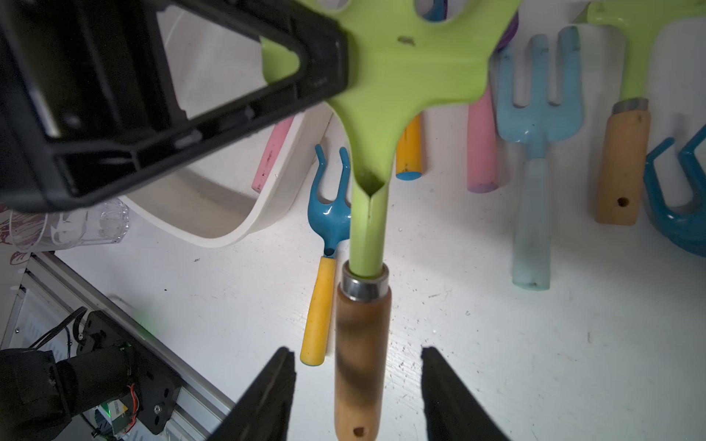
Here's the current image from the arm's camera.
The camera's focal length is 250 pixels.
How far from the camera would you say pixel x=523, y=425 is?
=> 20.9 centimeters
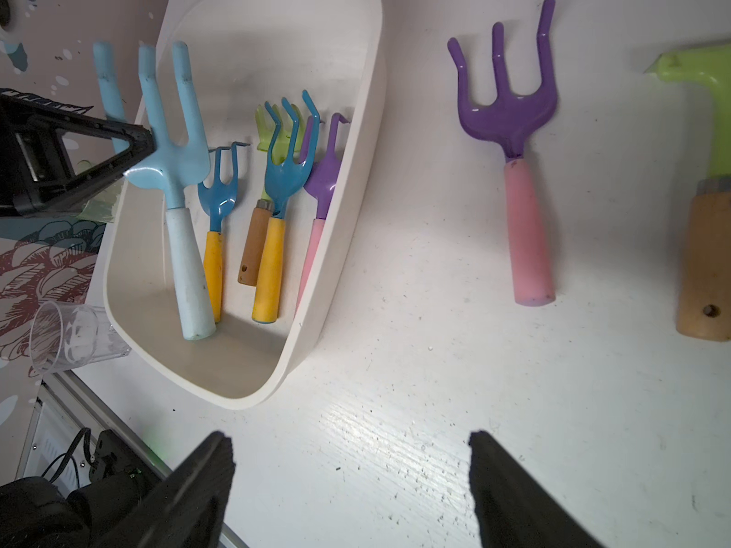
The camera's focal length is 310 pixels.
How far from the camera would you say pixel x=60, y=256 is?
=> 47.5 centimeters
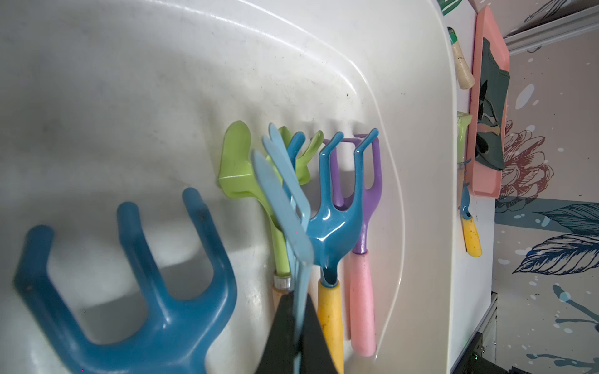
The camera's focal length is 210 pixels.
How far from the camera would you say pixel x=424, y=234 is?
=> 19.2 centimeters
